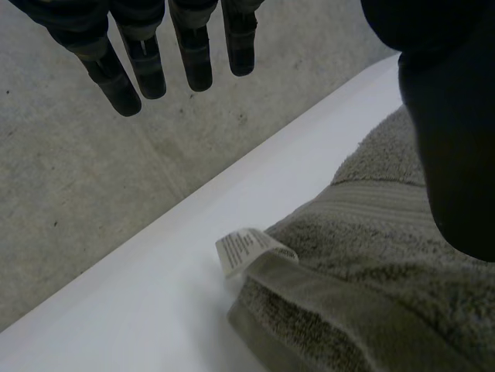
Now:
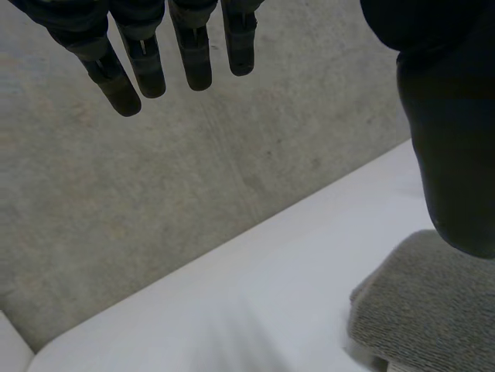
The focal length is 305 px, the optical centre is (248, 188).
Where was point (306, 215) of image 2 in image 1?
[236, 175]
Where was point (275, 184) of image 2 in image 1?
[196, 148]
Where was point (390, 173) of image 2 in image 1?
[326, 113]
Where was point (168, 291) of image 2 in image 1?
[63, 301]
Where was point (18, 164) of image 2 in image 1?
out of view
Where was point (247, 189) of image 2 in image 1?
[160, 158]
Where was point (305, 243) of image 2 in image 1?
[232, 202]
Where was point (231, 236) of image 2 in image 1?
[150, 220]
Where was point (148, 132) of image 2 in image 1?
[3, 94]
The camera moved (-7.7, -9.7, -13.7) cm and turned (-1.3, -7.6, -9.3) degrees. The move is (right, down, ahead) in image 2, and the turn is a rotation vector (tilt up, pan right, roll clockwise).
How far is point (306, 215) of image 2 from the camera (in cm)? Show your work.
Match in image 1: (236, 175)
Lens distortion: small
Corrected for the turn = (236, 175) rotated by (1.3, 7.6, 9.3) degrees = (279, 170)
Disparity in y = 170 − 215 = -45 px
Pixels from centre = 170 − 188 = -18 px
Depth = (focal length × move down − pixels from centre × move ahead) ÷ disparity = (305 × (-9.7) − (-18) × (-13.7)) ÷ (-45) = (-2958.5 − 246.6) ÷ (-45) = -3205.1 ÷ (-45) = 71.2 cm
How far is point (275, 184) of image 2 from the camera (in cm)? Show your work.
Match in image 1: (196, 148)
Lens distortion: small
Corrected for the turn = (196, 148) rotated by (1.3, 7.6, 9.3) degrees = (244, 137)
Disparity in y = 137 − 184 = -47 px
Pixels from centre = 137 − 188 = -51 px
Depth = (focal length × move down − pixels from centre × move ahead) ÷ disparity = (305 × (-9.7) − (-51) × (-13.7)) ÷ (-47) = (-2958.5 − 698.7) ÷ (-47) = -3657.2 ÷ (-47) = 77.8 cm
